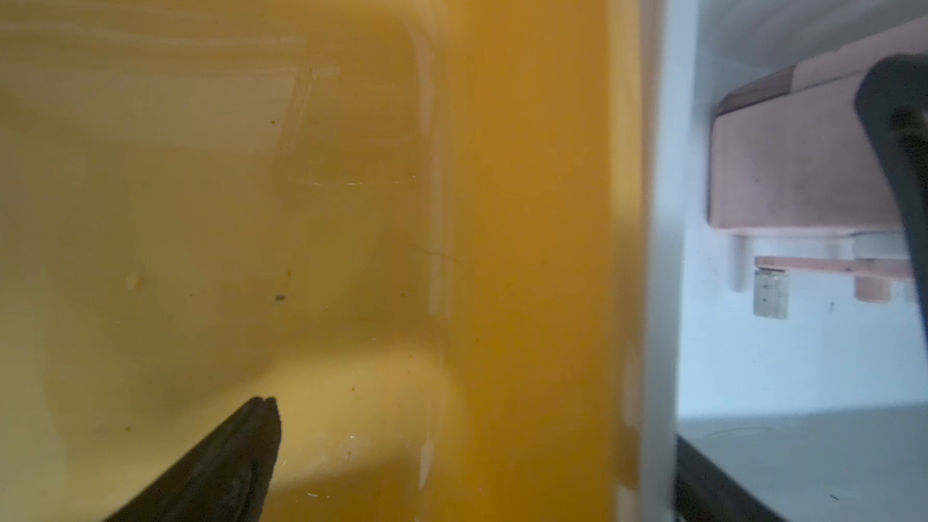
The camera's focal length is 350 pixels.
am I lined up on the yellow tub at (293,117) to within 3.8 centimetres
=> Nope.
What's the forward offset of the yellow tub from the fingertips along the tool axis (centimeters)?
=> Approximately 5.2 centimetres.
